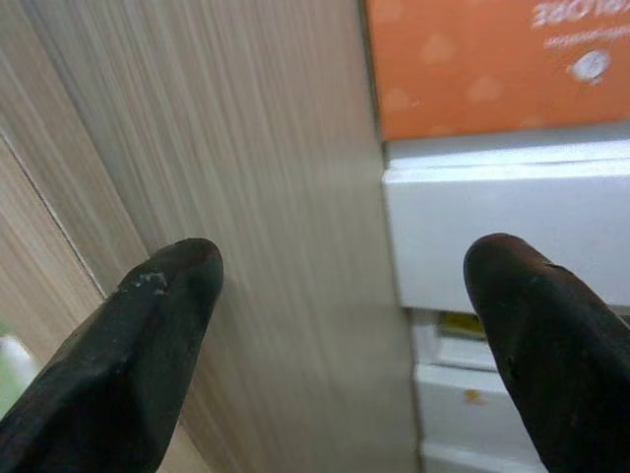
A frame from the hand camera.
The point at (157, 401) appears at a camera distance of 0.07 metres.
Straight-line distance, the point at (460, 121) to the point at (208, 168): 0.22 metres.
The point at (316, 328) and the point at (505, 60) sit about 0.21 metres from each other.
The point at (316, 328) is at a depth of 0.20 metres.
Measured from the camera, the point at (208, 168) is 0.12 metres away.
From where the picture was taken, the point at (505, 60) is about 0.25 metres away.
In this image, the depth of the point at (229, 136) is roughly 0.13 metres.
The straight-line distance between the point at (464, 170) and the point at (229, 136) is 0.22 metres.
